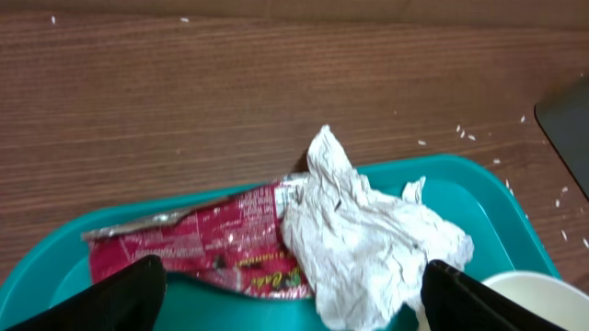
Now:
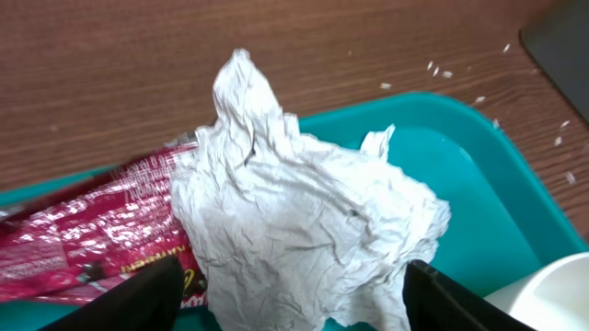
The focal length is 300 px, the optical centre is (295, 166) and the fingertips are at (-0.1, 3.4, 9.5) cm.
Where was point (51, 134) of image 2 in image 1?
[176, 156]
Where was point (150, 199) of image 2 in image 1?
[255, 217]
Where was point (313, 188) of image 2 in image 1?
[384, 228]
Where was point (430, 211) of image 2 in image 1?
[462, 244]
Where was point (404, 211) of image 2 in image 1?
[446, 244]
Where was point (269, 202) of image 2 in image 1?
[353, 238]
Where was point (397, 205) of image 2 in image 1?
[441, 240]
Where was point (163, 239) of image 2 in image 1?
[260, 247]
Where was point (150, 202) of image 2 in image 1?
[255, 219]
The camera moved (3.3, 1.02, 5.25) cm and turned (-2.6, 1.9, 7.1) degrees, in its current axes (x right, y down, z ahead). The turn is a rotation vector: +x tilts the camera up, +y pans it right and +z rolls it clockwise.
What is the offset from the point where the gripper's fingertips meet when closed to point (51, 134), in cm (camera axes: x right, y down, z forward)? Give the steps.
Same point in image 1: (176, 156)
Lens distortion: small
With the camera's turn undone = (176, 156) rotated by (2.6, -1.9, -7.1) degrees = (163, 158)
Parallax in x = 163 - 51 = 112 px
Pixels from centre = 163 - 295 = -132 px
Depth = (focal length · move right - pixels from centre · move ahead) / parallax = (300 · 3.3 - (-132) · 5.25) / 112 = (990 - (-693)) / 112 = 1683 / 112 = 15.0 cm
Right of the camera ≈ -12.4 cm
Down from the camera ≈ -1.6 cm
Offset = (right, down, depth) - fingertips = (-12.4, -1.6, 15.0) - (-0.1, 3.4, 9.5) = (-12.3, -5.0, 5.5) cm
Between the fingers? no
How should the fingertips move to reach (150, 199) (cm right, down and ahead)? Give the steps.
Same point in image 1: (255, 217)
Lens distortion: small
With the camera's turn undone = (255, 217) rotated by (2.6, -1.9, -7.1) degrees = (251, 208)
Parallax in x = 251 - 150 = 101 px
Pixels from centre = 251 - 295 = -44 px
Depth = (focal length · move right - pixels from centre · move ahead) / parallax = (300 · 3.3 - (-44) · 5.25) / 101 = (990 - (-231)) / 101 = 1221 / 101 = 12.1 cm
Right of the camera = (x - centre x) · depth / focal length = (150 - 295) · 12.1 / 300 = -5.8 cm
Down from the camera = (y - centre y) · depth / focal length = (199 - 166) · 12.1 / 300 = 1.3 cm
Offset = (right, down, depth) - fingertips = (-5.8, 1.3, 12.1) - (-0.1, 3.4, 9.5) = (-5.7, -2.1, 2.6) cm
Between the fingers? no
